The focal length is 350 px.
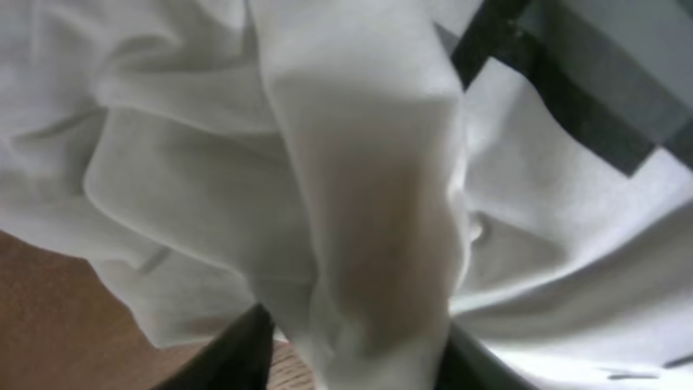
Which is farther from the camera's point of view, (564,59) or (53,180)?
(53,180)

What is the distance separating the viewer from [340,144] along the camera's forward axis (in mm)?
72

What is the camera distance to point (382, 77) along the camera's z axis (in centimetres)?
6.6

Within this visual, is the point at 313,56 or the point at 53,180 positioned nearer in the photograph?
the point at 313,56

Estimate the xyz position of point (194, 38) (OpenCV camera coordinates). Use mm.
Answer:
(-32, -34, 76)

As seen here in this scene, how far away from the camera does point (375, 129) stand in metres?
0.070

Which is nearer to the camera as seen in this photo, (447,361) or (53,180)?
(447,361)

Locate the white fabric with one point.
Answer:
(368,217)

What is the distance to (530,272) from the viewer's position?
85mm

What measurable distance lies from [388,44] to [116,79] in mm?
61

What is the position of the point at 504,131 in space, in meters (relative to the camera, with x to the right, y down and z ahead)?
(0.034, -0.013, 0.074)

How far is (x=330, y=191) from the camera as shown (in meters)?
0.075

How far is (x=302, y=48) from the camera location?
6.6 cm

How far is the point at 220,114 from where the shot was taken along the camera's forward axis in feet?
0.252

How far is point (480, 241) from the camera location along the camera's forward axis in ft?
0.284

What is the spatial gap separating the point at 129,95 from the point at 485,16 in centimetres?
7.6

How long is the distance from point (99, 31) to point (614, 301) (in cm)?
13.8

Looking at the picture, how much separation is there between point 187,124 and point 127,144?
0.054 feet
